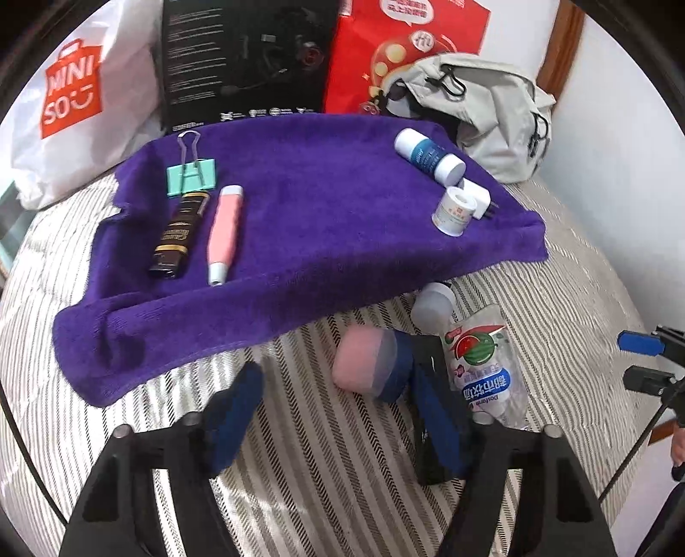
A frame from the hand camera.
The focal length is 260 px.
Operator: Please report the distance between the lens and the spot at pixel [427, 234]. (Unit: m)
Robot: Its depth is about 0.194 meters.
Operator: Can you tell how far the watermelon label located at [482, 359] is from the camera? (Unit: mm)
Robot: I'd estimate 115 millimeters.
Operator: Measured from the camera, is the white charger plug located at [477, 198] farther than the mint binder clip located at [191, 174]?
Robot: yes
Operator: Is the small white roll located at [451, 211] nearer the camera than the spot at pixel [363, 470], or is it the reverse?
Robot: The spot at pixel [363, 470], it seems.
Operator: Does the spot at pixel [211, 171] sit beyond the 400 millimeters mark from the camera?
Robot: no
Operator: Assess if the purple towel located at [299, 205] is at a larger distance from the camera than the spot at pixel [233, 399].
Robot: yes
